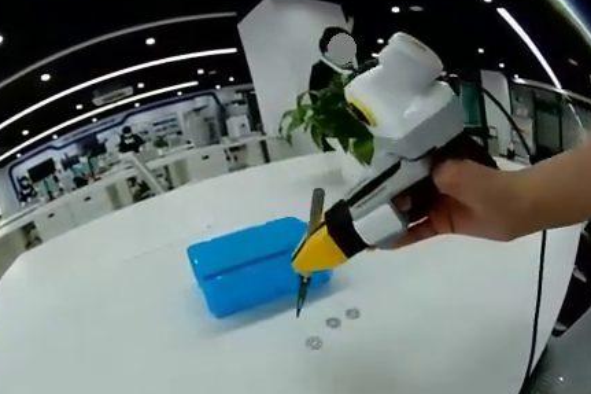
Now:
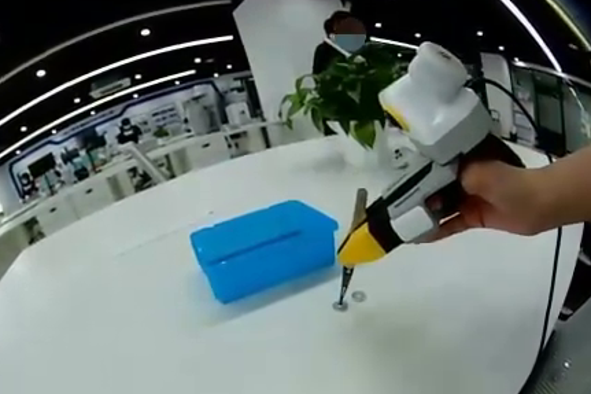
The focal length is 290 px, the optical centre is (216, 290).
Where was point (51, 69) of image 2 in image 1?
[56, 73]
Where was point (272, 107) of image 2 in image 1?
[272, 122]
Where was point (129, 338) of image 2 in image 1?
[124, 348]
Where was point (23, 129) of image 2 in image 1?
[25, 133]
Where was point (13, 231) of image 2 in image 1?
[10, 234]
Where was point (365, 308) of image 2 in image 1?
[358, 325]
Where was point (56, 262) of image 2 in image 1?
[53, 269]
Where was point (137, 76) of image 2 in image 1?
[140, 85]
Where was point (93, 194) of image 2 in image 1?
[92, 202]
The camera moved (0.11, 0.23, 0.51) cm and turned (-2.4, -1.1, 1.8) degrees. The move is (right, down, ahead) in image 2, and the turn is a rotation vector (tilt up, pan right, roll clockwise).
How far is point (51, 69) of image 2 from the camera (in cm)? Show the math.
Match in image 1: (56, 73)
Lens distortion: too large to triangulate
Depth ≈ 263.3 cm
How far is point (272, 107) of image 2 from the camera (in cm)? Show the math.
Match in image 1: (272, 122)
Lens distortion: too large to triangulate
Depth ≈ 285.1 cm
